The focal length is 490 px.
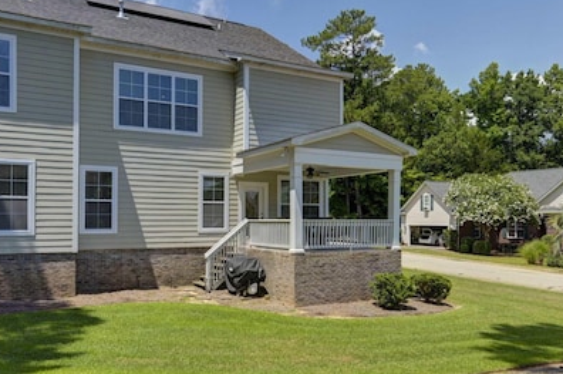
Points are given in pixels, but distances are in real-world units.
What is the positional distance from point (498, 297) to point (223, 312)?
847cm

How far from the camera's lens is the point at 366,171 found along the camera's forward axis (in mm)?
14027

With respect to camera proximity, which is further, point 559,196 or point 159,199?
point 559,196

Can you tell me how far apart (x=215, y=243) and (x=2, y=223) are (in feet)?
19.3

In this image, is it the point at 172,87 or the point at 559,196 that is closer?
the point at 172,87

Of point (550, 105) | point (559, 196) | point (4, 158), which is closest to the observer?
point (4, 158)

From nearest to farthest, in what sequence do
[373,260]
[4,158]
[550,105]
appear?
[4,158] → [373,260] → [550,105]

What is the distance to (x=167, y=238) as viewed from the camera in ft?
45.0

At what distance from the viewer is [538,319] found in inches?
464

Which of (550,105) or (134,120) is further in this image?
(550,105)

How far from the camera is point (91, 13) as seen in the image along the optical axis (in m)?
14.2

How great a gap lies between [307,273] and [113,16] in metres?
9.83

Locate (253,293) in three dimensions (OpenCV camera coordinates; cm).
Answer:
(-74, 271, 1252)

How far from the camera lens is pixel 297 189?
12071 millimetres

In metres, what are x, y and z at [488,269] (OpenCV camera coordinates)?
(9.27, 3.72, 23.45)

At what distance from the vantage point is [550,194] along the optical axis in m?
32.4

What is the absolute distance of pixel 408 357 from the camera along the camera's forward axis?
7670mm

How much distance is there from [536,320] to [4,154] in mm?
12720

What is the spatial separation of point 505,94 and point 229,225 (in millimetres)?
45367

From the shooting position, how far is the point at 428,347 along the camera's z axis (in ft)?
27.3

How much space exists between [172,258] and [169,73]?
5.33 m

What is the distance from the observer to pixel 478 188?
2996 centimetres

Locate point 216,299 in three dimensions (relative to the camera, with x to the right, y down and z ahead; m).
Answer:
(-1.63, 2.77, 12.06)
